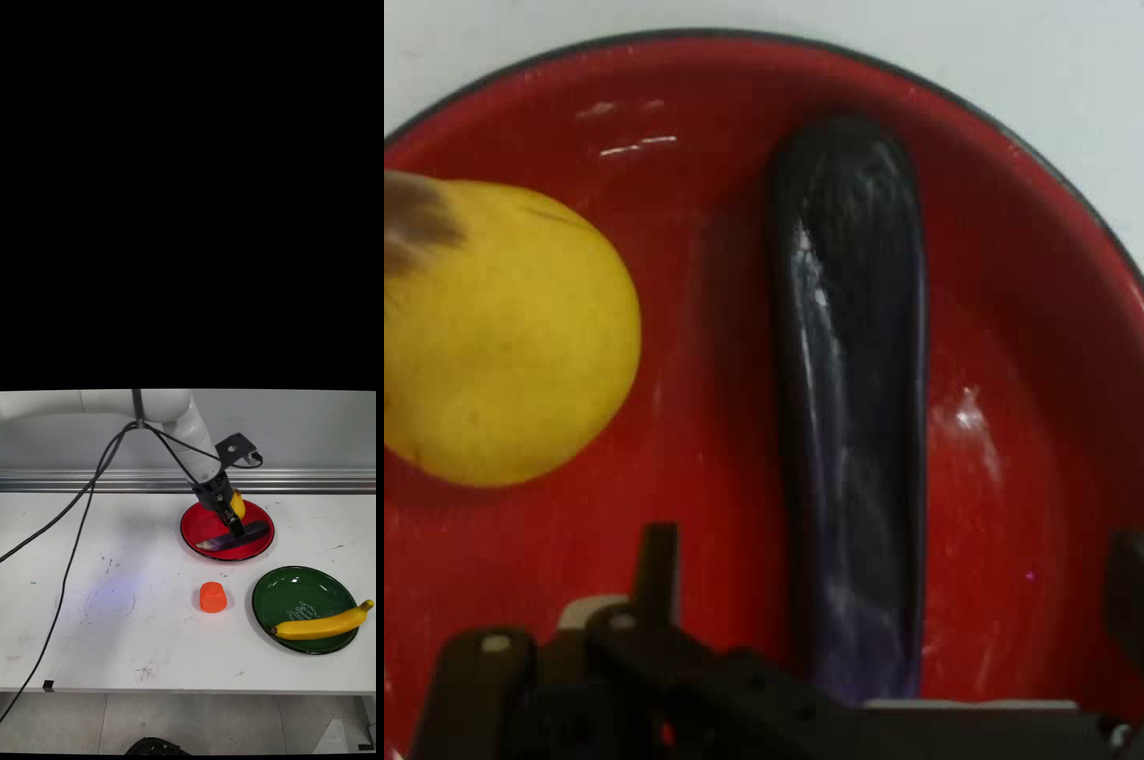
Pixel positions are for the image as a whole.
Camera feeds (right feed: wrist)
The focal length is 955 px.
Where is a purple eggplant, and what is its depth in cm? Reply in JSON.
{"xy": [851, 396], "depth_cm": 23.3}
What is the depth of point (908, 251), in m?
0.235
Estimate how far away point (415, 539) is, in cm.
26.1
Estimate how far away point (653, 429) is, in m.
0.265
